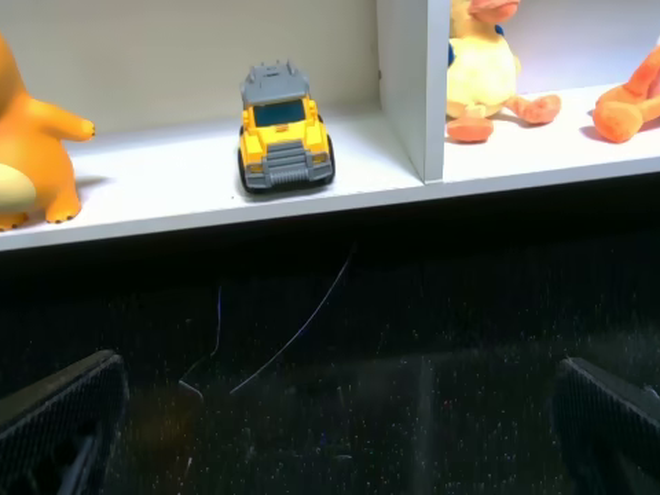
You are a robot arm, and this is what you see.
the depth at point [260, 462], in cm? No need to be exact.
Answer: 25
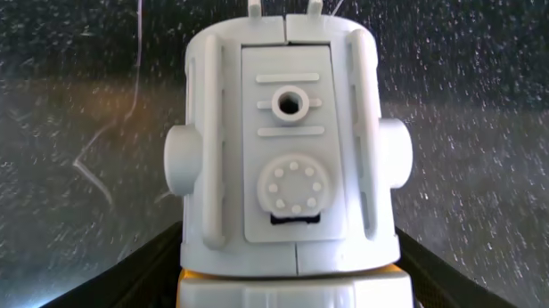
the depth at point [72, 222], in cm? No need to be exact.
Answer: 12
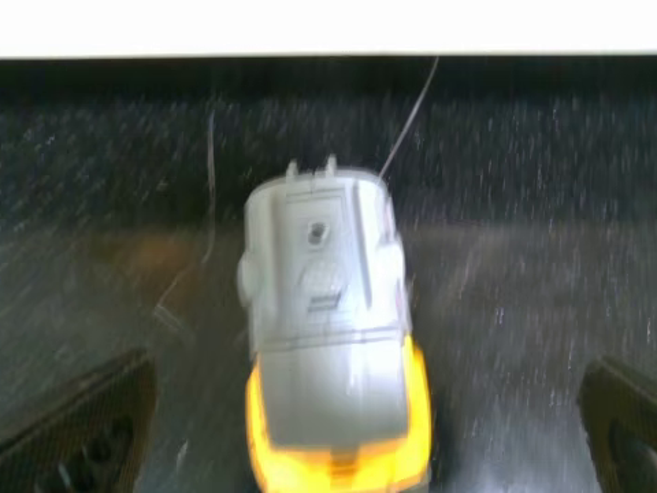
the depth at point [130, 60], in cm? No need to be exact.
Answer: 25
